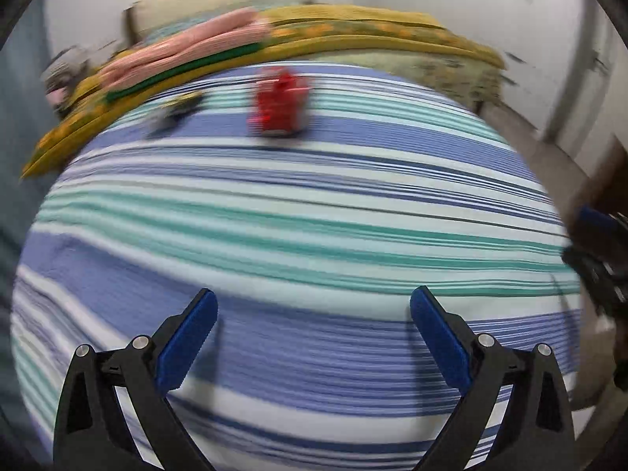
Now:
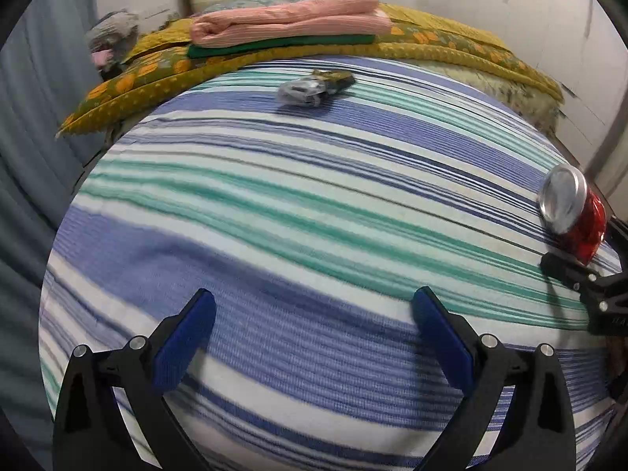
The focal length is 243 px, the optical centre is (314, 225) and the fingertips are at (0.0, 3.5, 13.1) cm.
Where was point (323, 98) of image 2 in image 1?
[179, 119]
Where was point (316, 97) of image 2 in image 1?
[170, 120]
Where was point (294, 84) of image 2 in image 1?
[151, 114]
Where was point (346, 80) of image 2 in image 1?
[196, 97]
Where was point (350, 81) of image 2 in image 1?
[200, 97]
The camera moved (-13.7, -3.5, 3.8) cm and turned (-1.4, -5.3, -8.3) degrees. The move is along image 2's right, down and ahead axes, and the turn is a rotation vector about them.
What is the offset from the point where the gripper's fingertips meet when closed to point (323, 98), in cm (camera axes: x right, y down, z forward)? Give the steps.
Match in image 1: (179, 119)
Lens distortion: too large to triangulate
Estimated depth: about 21.5 cm
Right of the camera: about 0.9 cm
Down from the camera: about -12.4 cm
From the fingertips = (right, down, depth) - fingertips = (0.9, -12.4, 21.5) - (0.0, 3.5, 13.1) = (0.9, -15.9, 8.4) cm
If I closed now, would that point be between the fingertips? no
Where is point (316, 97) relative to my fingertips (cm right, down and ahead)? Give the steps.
Match in image 1: (170, 120)
Lens distortion: too large to triangulate
Estimated depth: about 20.5 cm
Right of the camera: about 0.2 cm
Down from the camera: about -12.0 cm
From the fingertips = (right, down, depth) - fingertips = (0.2, -12.0, 20.5) - (0.0, 3.5, 13.1) = (0.2, -15.5, 7.4) cm
If I closed now, would that point be between the fingertips? no
